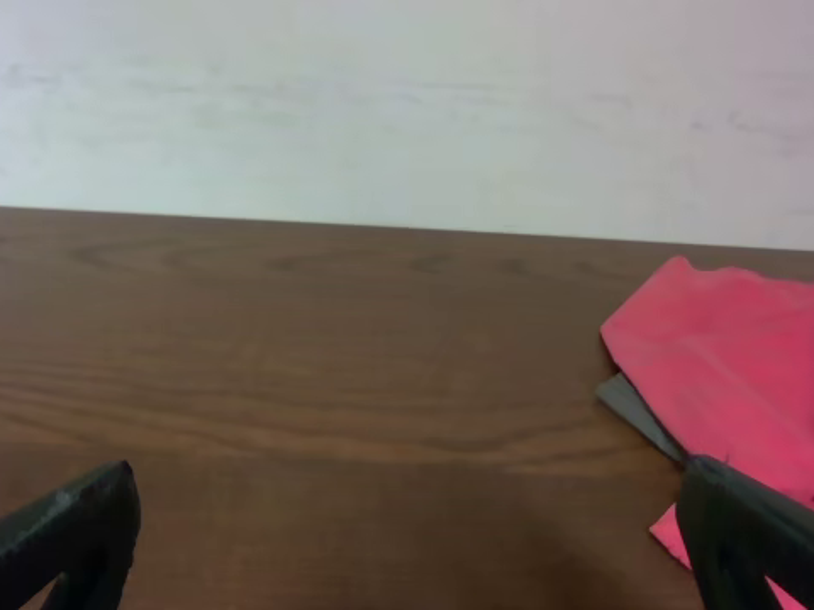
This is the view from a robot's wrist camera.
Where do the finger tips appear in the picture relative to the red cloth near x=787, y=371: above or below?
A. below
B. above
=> A.
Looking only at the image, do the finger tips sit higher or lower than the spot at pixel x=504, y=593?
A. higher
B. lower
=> A.
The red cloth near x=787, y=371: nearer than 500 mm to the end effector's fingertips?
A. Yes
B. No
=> A.
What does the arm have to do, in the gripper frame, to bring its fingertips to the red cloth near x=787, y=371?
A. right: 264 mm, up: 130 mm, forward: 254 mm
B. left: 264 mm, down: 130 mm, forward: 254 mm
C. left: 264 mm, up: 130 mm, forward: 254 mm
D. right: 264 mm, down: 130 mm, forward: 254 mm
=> D.
